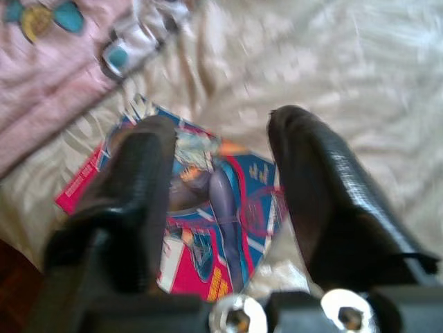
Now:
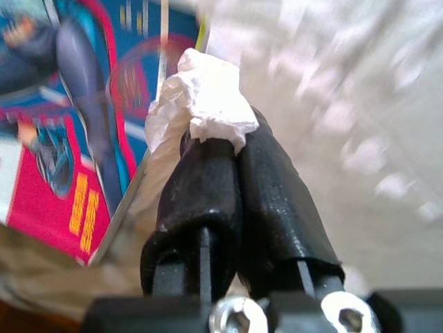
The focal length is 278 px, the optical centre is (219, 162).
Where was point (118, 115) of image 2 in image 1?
[243, 232]
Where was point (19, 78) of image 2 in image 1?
[186, 202]
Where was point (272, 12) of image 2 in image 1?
hidden
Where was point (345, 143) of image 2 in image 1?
hidden
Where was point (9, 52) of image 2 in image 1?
[183, 184]
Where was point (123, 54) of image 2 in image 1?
[249, 193]
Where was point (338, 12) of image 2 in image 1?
[391, 173]
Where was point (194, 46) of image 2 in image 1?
hidden
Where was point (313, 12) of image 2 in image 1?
[372, 172]
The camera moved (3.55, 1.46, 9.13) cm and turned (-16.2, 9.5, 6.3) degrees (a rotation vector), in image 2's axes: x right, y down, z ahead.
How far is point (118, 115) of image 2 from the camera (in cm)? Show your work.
Match in image 1: (243, 232)
Lens distortion: small
Corrected for the turn = (243, 232) rotated by (16.2, -9.5, -6.3) degrees = (200, 151)
Parallax in x = 200 - 118 = 82 px
Pixels from centre = 200 - 219 = -19 px
Depth = (focal length * move right - pixels from centre * move ahead) / parallax = (278 * 3.55 - (-19) * 9.13) / 82 = (986.9 - (-173.47)) / 82 = 1160.37 / 82 = 14.2 cm
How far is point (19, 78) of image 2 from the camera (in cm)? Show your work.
Match in image 1: (186, 202)
Lens distortion: small
Corrected for the turn = (186, 202) rotated by (16.2, -9.5, -6.3) degrees = (138, 129)
Parallax in x = 138 - 19 = 119 px
Pixels from centre = 138 - 219 = -81 px
Depth = (focal length * move right - pixels from centre * move ahead) / parallax = (278 * 3.55 - (-81) * 9.13) / 119 = (986.9 - (-739.53)) / 119 = 1726.43 / 119 = 14.5 cm
